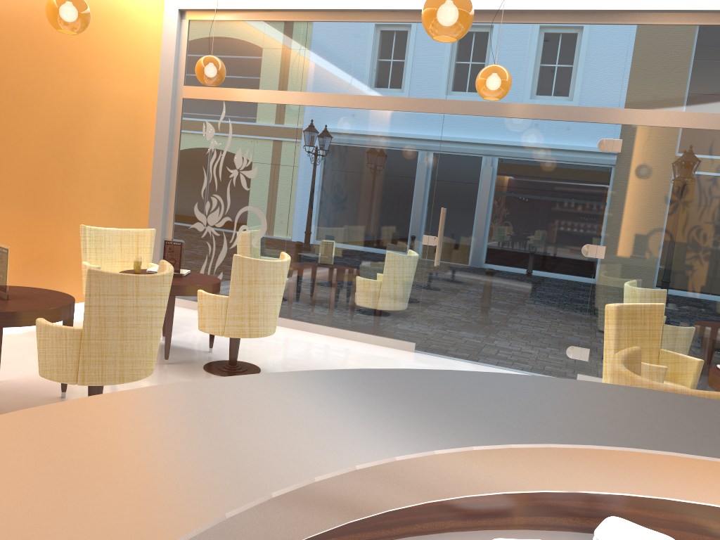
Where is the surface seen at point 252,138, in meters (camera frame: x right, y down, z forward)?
(-1.23, -1.50, 7.13)

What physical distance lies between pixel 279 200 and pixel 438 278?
2022 millimetres

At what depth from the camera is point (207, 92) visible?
287 inches

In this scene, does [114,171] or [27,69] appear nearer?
[27,69]

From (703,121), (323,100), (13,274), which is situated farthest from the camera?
(323,100)

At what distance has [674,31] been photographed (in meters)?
5.59

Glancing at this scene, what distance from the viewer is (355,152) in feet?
22.0

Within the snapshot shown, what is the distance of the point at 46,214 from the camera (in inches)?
243

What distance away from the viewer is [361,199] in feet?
22.1

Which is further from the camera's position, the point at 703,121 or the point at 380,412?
the point at 703,121

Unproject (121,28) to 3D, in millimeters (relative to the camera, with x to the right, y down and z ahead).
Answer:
(-2582, -2612, 6745)

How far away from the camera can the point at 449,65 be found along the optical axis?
630cm

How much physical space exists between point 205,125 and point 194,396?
654 centimetres

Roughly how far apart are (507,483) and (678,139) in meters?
5.37

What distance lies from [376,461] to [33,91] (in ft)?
19.8

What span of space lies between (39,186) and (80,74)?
4.06 feet

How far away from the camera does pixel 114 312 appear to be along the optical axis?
3.41 m

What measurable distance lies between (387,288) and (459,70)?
2.35m

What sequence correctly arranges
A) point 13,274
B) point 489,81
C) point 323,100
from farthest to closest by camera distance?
point 323,100 > point 13,274 > point 489,81

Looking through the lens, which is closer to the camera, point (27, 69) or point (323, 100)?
point (27, 69)

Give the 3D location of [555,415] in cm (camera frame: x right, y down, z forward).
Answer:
(44, 33, 142)

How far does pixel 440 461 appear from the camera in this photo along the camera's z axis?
3.72 ft

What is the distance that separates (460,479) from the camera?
1163mm
